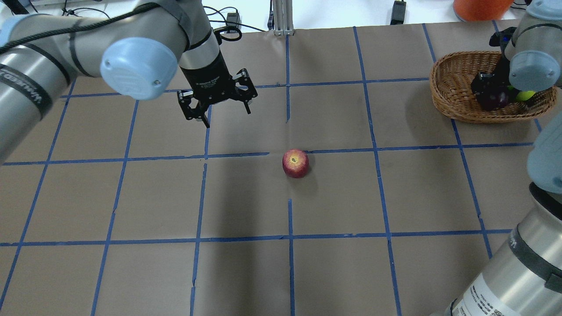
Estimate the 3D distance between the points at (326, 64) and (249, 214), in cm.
54.6
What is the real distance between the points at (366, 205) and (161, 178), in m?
0.573
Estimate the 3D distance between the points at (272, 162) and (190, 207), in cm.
25.5
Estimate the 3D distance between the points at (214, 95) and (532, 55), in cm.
59.6
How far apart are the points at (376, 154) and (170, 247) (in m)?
0.613
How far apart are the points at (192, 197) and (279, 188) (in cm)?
24.1
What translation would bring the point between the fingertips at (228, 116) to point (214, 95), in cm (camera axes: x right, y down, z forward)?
-1.1, -3.2, -7.8
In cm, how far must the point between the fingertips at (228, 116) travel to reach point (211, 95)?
9.3
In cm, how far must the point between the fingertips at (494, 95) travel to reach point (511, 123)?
9.4
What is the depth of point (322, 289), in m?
0.728
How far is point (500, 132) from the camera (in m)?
0.871
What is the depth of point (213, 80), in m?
0.528
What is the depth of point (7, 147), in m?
0.317
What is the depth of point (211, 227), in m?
0.806
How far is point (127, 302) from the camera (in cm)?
74.3
